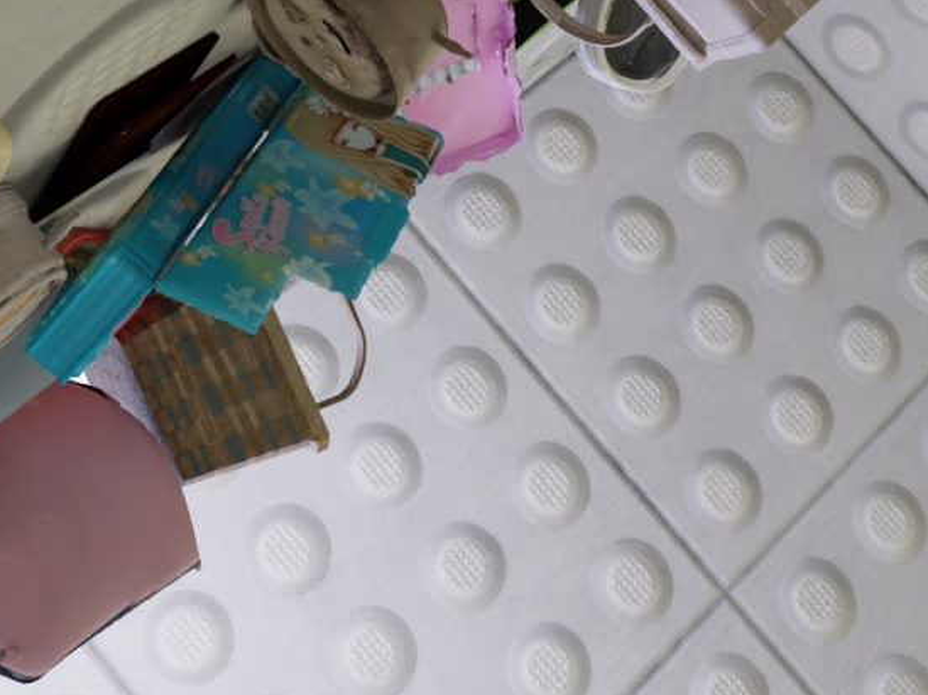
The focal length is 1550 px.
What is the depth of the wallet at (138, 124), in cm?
77.3
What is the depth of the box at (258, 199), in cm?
80.6
